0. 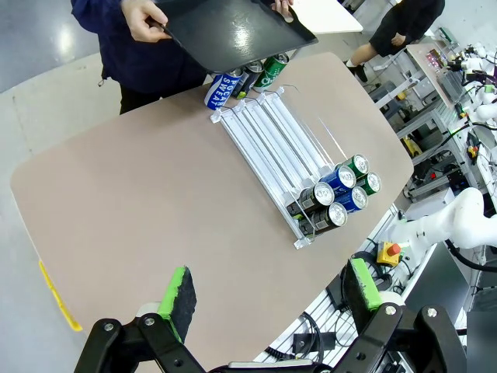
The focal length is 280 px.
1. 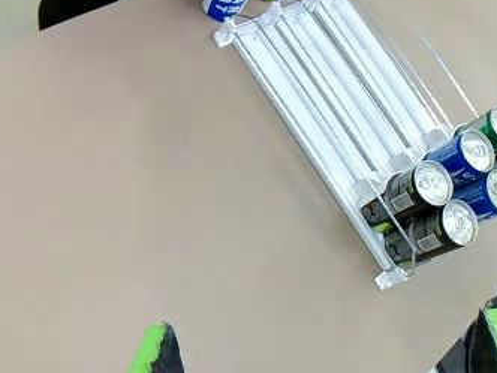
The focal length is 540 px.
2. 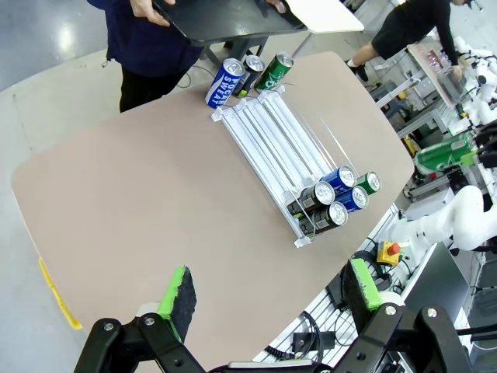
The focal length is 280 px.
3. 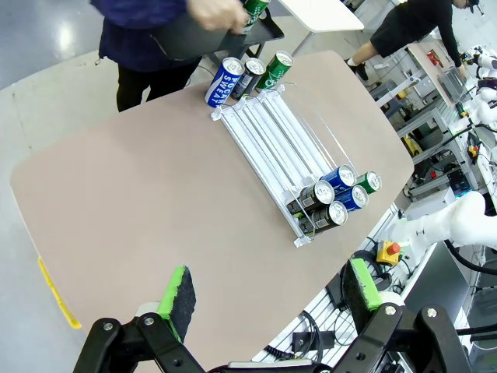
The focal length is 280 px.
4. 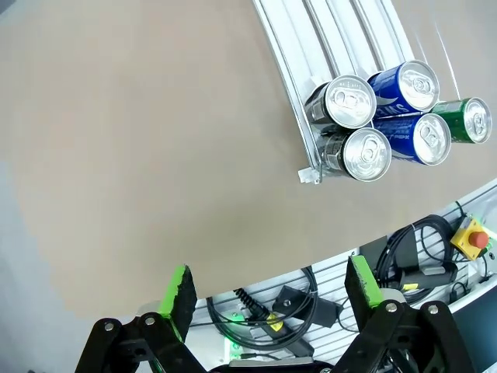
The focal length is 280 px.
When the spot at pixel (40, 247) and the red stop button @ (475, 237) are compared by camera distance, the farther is the red stop button @ (475, 237).
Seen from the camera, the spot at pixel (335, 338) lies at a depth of 59.1 cm.
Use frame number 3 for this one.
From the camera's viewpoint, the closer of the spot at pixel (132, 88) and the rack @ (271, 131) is the rack @ (271, 131).
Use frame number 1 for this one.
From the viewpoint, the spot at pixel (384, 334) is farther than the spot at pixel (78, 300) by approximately 10.8 cm.
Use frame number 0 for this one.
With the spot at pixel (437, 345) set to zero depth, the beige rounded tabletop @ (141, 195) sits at 46.4 cm.
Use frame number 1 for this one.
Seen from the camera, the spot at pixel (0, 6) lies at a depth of 151.1 cm.
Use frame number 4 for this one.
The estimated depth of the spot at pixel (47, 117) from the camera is 36.0 cm.
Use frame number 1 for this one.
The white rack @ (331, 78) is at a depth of 70.3 cm.
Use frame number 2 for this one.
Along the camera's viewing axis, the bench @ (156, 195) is 54.7 cm out.
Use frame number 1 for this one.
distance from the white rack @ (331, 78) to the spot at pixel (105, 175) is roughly 32.4 cm
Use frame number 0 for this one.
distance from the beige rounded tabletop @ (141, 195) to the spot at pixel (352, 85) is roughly 88.5 cm
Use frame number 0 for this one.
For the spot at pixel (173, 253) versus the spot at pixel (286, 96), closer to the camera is the spot at pixel (173, 253).
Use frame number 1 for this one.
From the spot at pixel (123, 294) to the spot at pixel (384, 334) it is 30.8 cm.
